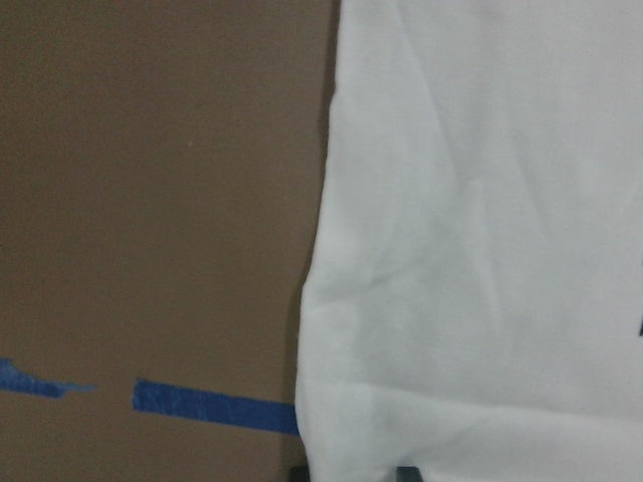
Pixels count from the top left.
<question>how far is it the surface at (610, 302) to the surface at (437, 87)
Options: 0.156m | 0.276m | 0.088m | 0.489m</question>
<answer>0.088m</answer>
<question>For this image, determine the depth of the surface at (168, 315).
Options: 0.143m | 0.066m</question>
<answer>0.143m</answer>
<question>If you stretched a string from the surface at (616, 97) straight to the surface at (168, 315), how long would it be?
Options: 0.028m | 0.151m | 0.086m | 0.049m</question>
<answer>0.151m</answer>
